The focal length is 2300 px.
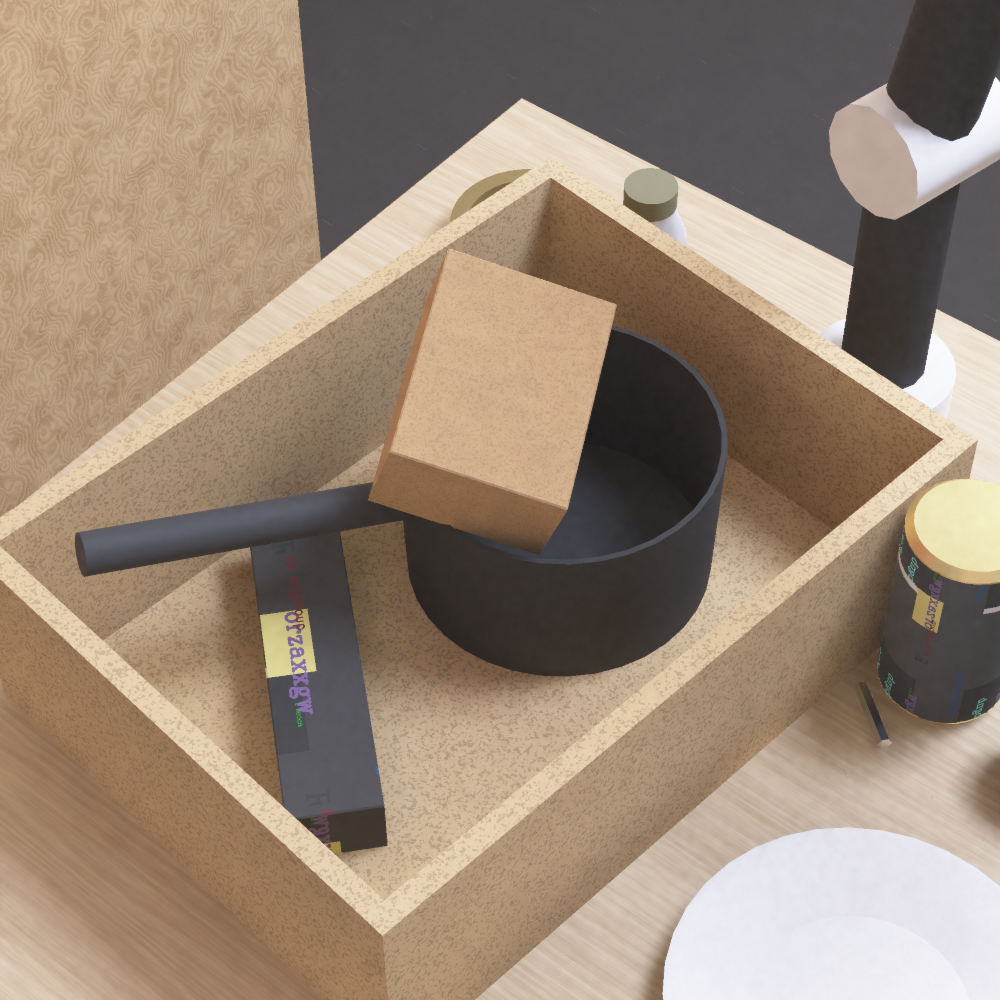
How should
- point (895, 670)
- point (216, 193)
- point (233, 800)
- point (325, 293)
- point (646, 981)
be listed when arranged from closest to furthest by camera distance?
point (233, 800) → point (646, 981) → point (895, 670) → point (325, 293) → point (216, 193)

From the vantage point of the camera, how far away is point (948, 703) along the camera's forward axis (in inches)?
45.52

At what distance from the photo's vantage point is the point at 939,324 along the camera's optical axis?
53.70 inches

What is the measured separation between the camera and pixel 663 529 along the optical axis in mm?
1252

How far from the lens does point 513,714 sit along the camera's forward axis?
3.860 feet

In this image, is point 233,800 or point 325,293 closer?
point 233,800

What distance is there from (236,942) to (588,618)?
235 millimetres

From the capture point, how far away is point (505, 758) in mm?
1159

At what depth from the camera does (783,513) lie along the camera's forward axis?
49.77 inches

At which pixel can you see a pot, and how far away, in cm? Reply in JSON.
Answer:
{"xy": [520, 598], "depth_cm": 114.5}

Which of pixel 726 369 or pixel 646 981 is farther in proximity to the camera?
pixel 726 369

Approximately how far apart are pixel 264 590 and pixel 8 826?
6.85 inches

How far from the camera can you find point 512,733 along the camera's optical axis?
3.835ft

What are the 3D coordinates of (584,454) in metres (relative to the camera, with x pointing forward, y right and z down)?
(1.288, 0.047, -0.026)

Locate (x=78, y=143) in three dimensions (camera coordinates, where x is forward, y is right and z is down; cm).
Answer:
(150.2, -27.6, -23.3)

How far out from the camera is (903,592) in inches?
44.21

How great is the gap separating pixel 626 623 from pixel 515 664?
0.065 meters

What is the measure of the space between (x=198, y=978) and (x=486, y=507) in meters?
0.261

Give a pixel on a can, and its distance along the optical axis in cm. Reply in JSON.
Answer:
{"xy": [945, 605], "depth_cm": 110.1}
